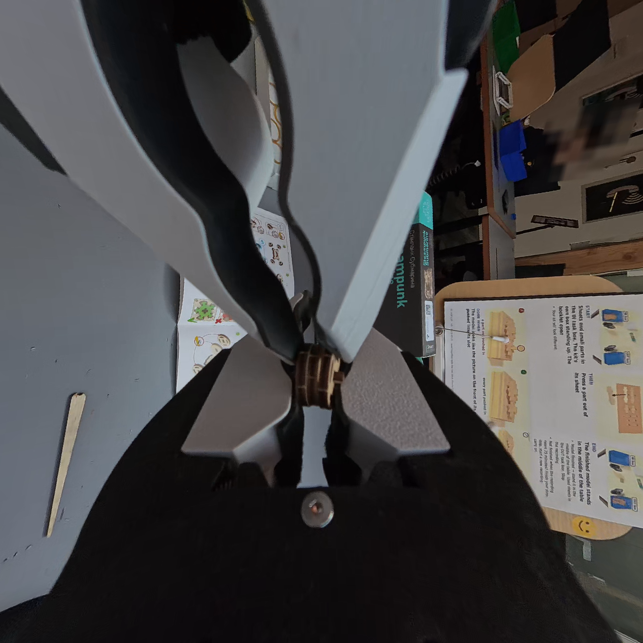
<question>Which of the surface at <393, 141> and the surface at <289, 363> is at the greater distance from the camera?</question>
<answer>surface at <289, 363></answer>
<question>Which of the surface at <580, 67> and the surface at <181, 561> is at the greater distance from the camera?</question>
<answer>surface at <580, 67></answer>
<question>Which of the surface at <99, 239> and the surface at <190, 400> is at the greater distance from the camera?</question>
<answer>surface at <99, 239></answer>
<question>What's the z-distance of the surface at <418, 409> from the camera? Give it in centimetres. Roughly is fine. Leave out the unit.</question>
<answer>7</answer>
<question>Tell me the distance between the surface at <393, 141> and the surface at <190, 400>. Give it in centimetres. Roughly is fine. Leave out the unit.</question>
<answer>8</answer>
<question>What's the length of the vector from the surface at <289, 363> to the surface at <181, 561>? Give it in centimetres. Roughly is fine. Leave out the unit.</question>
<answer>5</answer>
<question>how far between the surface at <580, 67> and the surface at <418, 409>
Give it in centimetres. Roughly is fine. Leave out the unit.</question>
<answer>212</answer>
